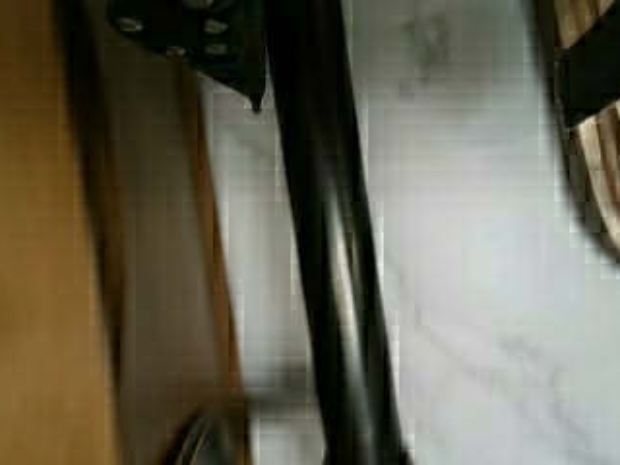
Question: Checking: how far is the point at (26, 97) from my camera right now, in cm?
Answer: Approx. 11.4 centimetres.

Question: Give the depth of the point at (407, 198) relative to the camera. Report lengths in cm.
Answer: Approx. 23.8 centimetres.

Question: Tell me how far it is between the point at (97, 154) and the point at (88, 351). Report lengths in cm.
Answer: Approx. 4.1 centimetres.

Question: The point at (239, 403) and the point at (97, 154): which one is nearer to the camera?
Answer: The point at (97, 154).

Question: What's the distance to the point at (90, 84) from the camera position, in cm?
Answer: Approx. 12.6 centimetres.

